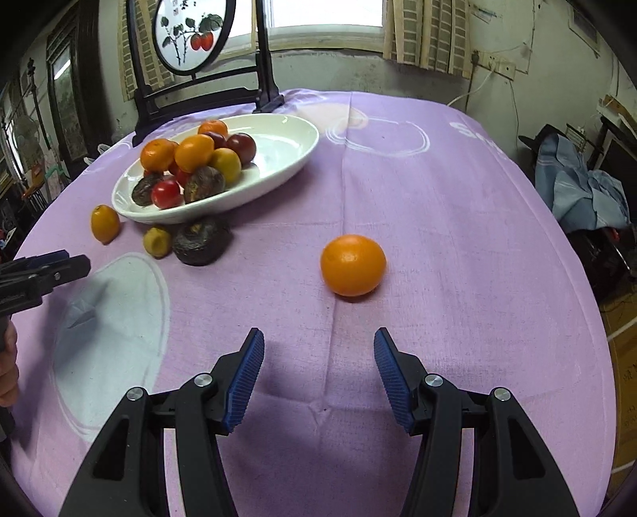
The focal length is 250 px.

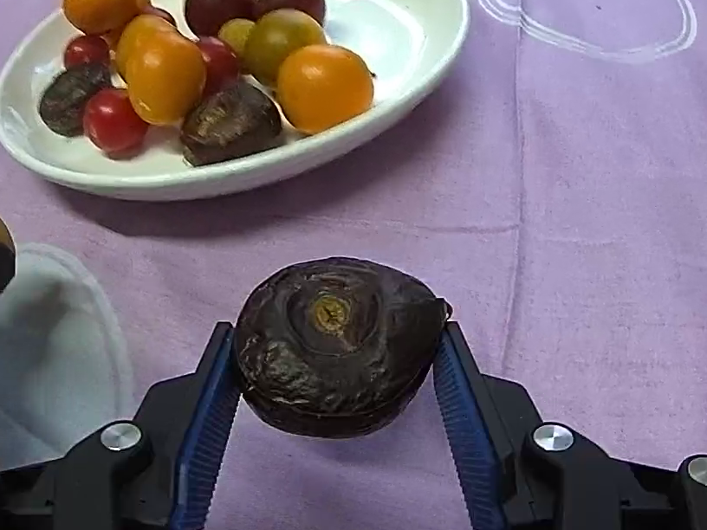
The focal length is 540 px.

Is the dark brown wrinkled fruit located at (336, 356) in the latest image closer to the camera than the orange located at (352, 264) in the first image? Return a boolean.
True

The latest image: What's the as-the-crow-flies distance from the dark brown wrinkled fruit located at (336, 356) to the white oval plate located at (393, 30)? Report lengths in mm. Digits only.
216

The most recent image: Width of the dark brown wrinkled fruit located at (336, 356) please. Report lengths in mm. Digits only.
43

